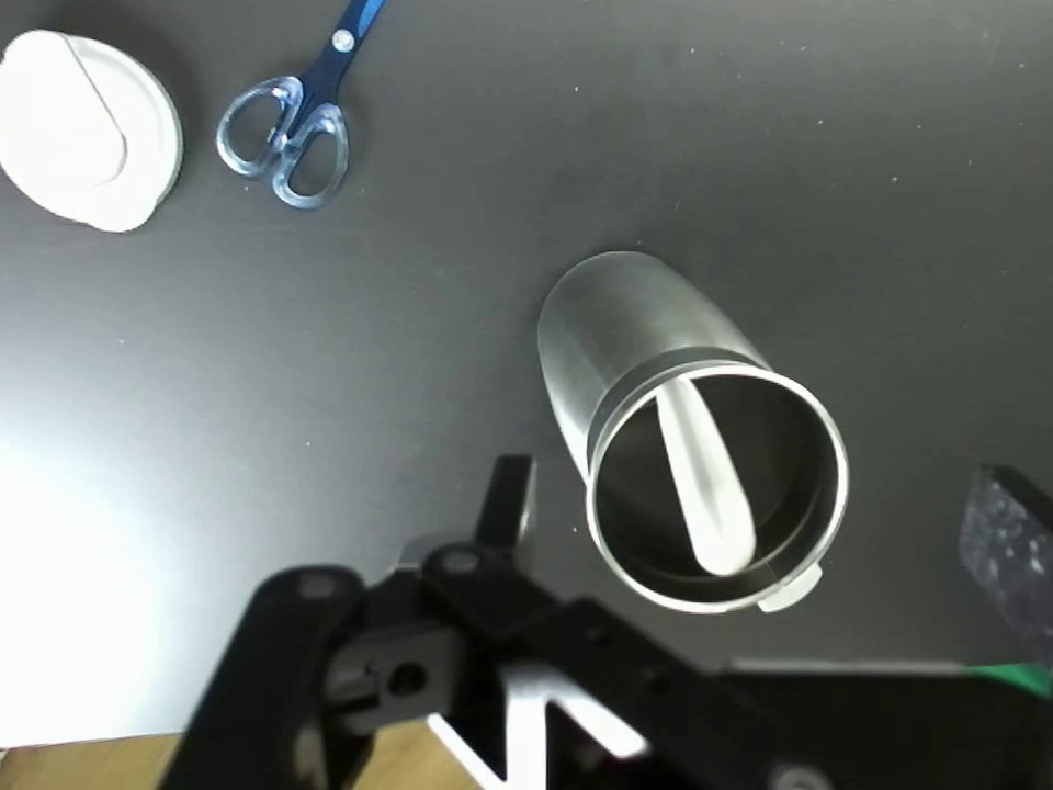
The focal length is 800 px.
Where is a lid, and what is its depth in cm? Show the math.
Location: (79, 111)
Endpoints: (44, 206), (120, 53)
Size in pixels = √((120 - 44)² + (206 - 53)²) = 171 px
Physical size ≈ 8.6 cm
Distance = focal length × physical size / size in pixels = 800 × 8.6 / 171 = 40.2 cm
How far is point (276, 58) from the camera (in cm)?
40.7
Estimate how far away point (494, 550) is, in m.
0.124
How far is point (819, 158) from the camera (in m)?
0.455
